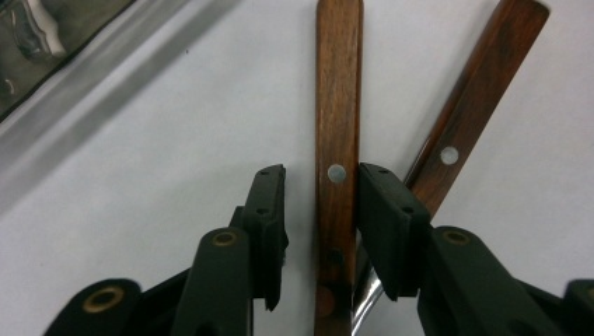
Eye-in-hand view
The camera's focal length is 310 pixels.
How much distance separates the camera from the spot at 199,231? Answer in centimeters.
11 centimeters
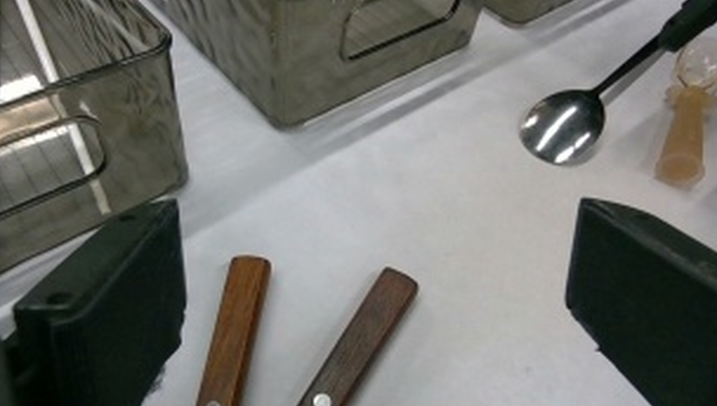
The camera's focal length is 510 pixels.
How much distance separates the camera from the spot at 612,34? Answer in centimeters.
36 centimeters
